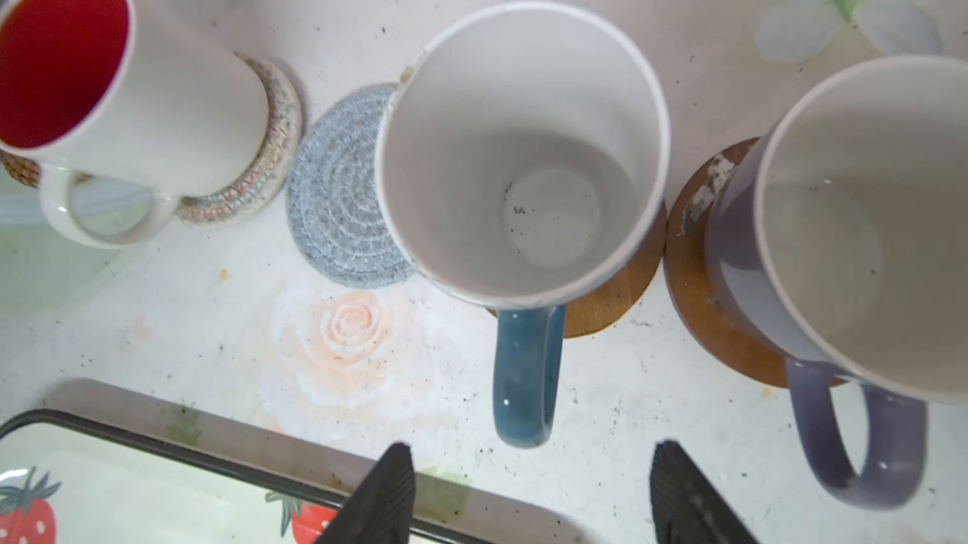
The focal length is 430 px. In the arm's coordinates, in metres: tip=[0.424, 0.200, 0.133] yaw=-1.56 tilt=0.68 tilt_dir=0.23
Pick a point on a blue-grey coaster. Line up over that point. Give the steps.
Blue-grey coaster: pixel (344, 242)
Spot straight below the gripper: (547, 427)
Offset right in the picture ≈ -0.123 m
Offset up in the picture ≈ 0.065 m
Picture right, in the arm's axes = (cos(yaw), sin(yaw)) = (cos(-1.56), sin(-1.56)) = (0.011, -1.000)
Picture up, in the arm's axes = (-sin(yaw), cos(yaw)) = (1.000, 0.011)
Move = offset right · picture right + offset up · picture up = -0.123 · (0.011, -1.000) + 0.065 · (1.000, 0.011) = (0.064, 0.124) m
Target = tip + move = (0.424, 0.200) + (0.064, 0.124) = (0.488, 0.324) m
Length of the move = √(0.064² + 0.124²) = 0.140 m
Lined up to begin with (within 0.02 m)? 0.140 ≥ 0.02, so no
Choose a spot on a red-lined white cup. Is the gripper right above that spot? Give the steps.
Red-lined white cup: pixel (146, 87)
Spot straight below the gripper: (547, 427)
Offset right in the picture ≈ -0.175 m
Offset up in the picture ≈ 0.121 m
Picture right, in the arm's axes = (cos(yaw), sin(yaw)) = (cos(-1.56), sin(-1.56)) = (0.011, -1.000)
Picture up, in the arm's axes = (-sin(yaw), cos(yaw)) = (1.000, 0.011)
Move = offset right · picture right + offset up · picture up = -0.175 · (0.011, -1.000) + 0.121 · (1.000, 0.011) = (0.119, 0.176) m
Target = tip + move = (0.424, 0.200) + (0.119, 0.176) = (0.543, 0.376) m
Length of the move = √(0.119² + 0.176²) = 0.212 m
Lined up (within 0.02 m)? 0.212 ≥ 0.02, so no
